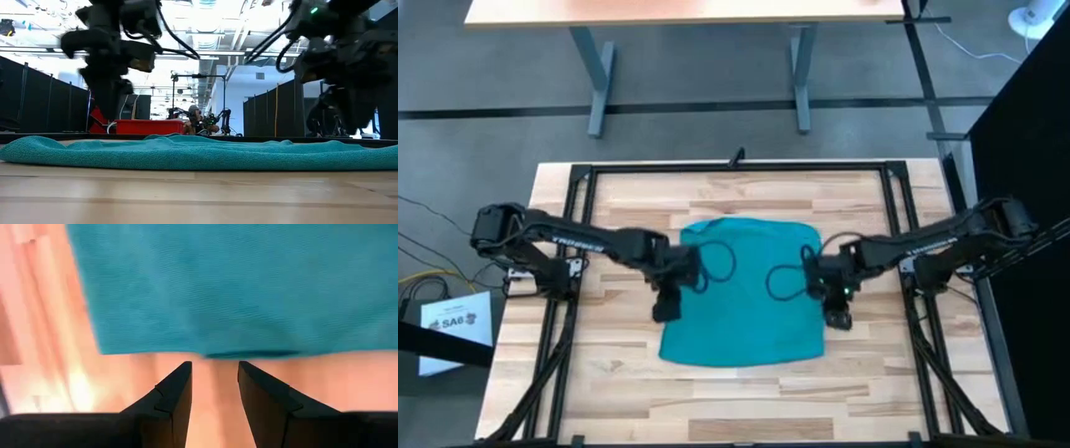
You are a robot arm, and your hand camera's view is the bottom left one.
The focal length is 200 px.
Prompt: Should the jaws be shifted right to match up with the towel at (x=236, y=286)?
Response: yes

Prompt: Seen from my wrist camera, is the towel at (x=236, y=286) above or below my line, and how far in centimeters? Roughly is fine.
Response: up by 4 centimeters

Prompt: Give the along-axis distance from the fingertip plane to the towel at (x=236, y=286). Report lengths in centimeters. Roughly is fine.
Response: about 4 centimeters

